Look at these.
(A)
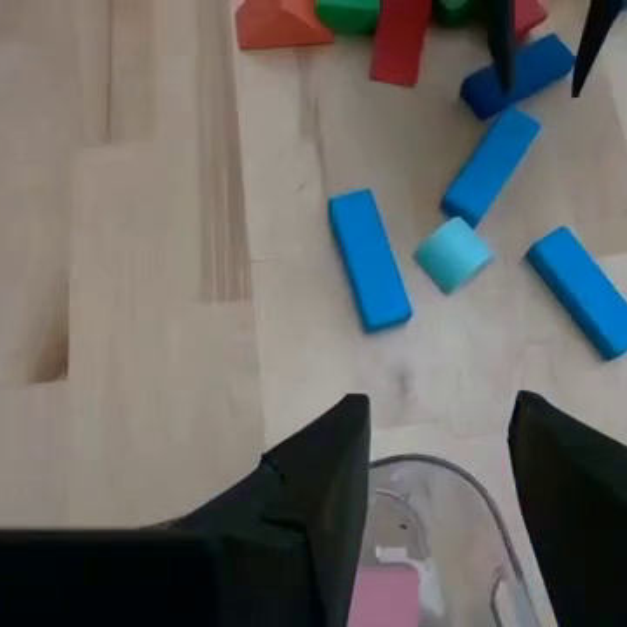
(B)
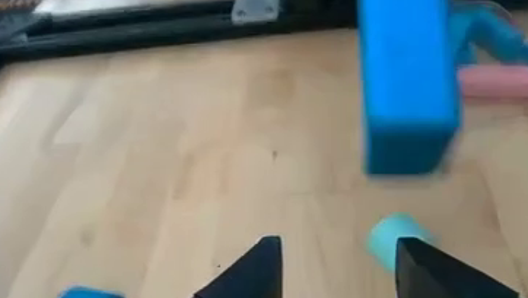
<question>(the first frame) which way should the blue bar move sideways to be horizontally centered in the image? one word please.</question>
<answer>left</answer>
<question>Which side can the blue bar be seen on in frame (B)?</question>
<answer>right</answer>
